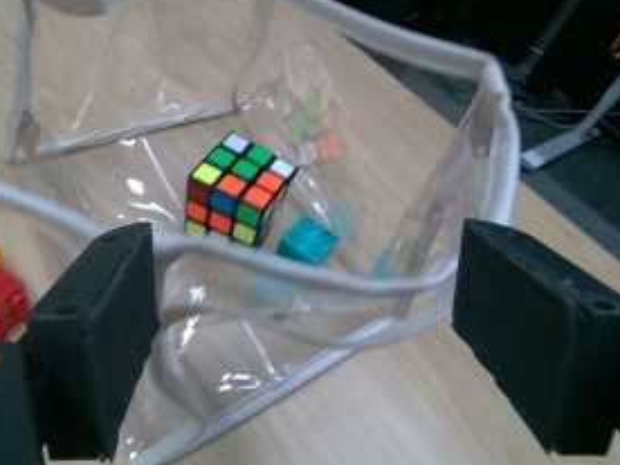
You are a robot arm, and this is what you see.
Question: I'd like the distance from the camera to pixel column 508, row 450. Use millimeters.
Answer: 324mm or so.

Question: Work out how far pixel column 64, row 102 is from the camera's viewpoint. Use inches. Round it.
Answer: 16in.

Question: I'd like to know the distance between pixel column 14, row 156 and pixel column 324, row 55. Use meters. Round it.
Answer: That's roughly 0.36m.

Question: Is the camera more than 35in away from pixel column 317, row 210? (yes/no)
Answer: No.

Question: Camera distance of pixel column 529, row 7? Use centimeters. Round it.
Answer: Somewhere near 210cm.

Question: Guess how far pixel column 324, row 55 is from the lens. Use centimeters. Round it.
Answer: It's roughly 56cm from the lens.

